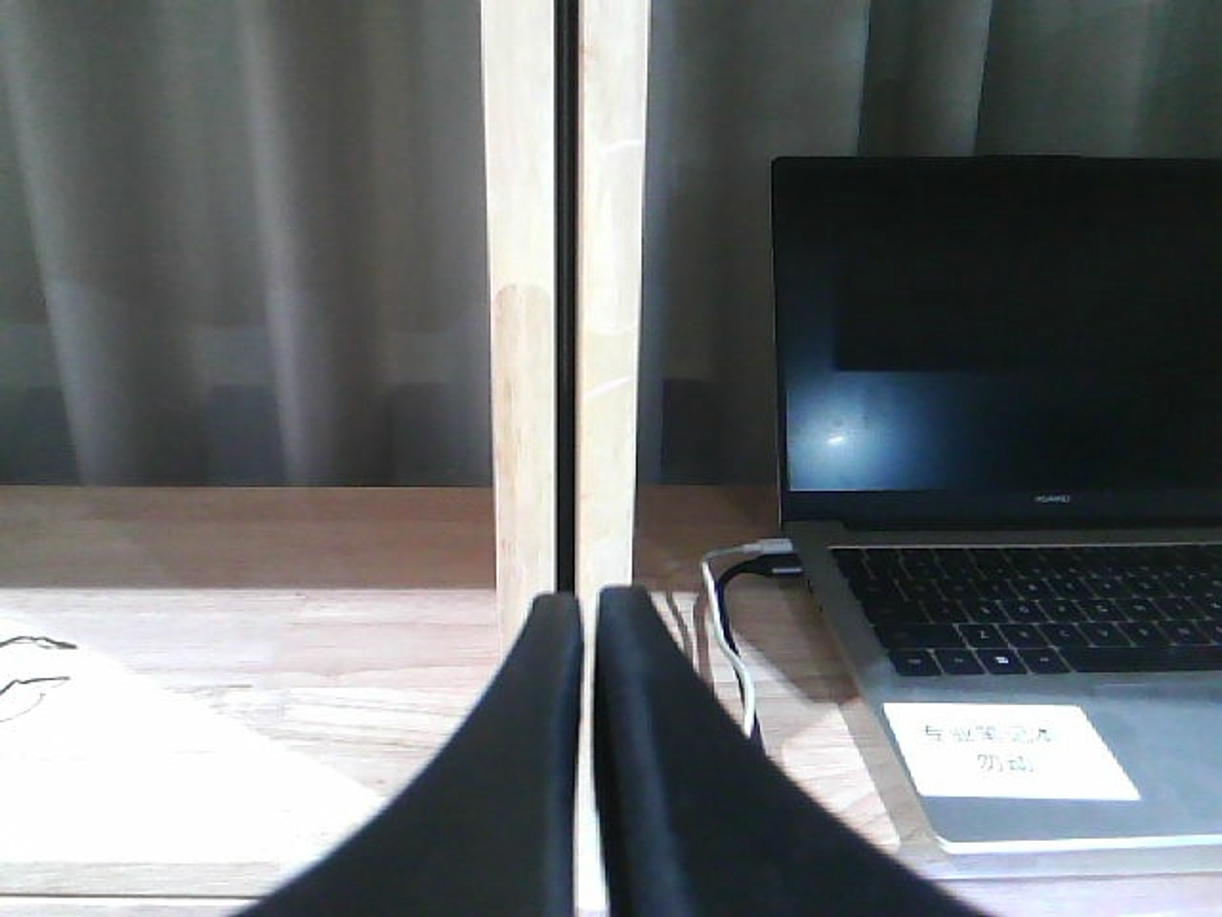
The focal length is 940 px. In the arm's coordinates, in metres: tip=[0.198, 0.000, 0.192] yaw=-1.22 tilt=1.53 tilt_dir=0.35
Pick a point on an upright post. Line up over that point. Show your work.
Upright post: at (564, 287)
Where the gripper would land: (589, 651)
Gap right in the image ~ -0.004 m
Gap up in the image ~ 0.158 m
Image right, in the arm's axes = (cos(yaw), sin(yaw)) = (cos(-1.22), sin(-1.22)) = (0.344, -0.939)
Image up, in the arm's axes = (-sin(yaw), cos(yaw)) = (0.939, 0.344)
Move = gap right * image right + gap up * image up = -0.004 * (0.344, -0.939) + 0.158 * (0.939, 0.344) = (0.147, 0.058) m
New position = tip + move = (0.198, 0.000) + (0.147, 0.058) = (0.345, 0.058) m
Length of the move = sqrt(0.147**2 + 0.058**2) = 0.158 m
Lined up before moving (within 0.02 m)? 0.158 >= 0.02, so no
